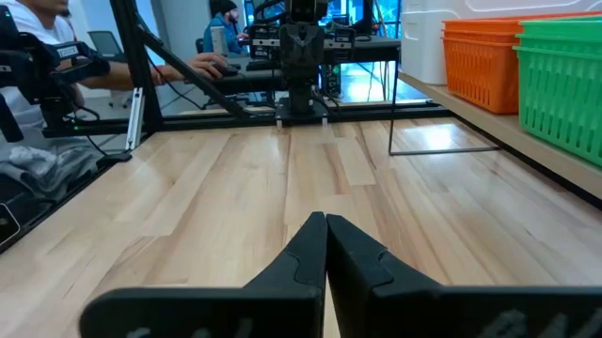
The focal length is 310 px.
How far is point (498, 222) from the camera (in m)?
0.363
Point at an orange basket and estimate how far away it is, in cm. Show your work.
Location: (482, 61)
Opposite edges: (480, 41), (480, 105)
Size in the image = 105 - 41 = 64 px
Real size ≈ 5.3 cm
Distance = focal length * real size / size in the image = 310 * 5.3 / 64 = 25.7 cm
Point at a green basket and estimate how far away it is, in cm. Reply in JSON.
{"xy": [559, 74], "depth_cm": 17.1}
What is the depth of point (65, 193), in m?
0.486
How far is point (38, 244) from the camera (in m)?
0.370
